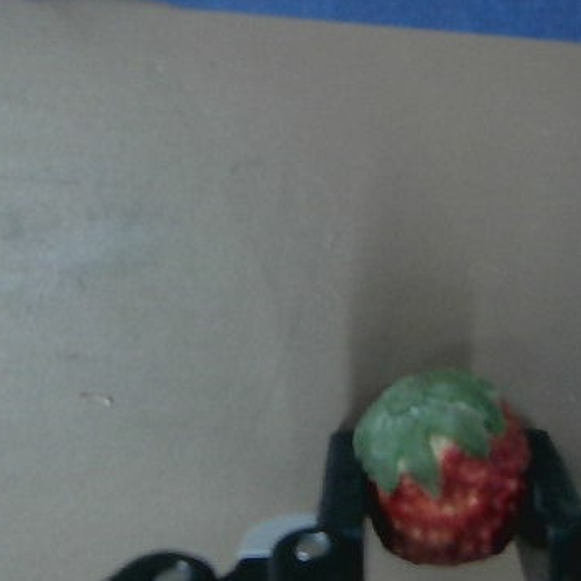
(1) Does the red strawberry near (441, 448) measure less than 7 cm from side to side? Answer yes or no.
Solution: yes
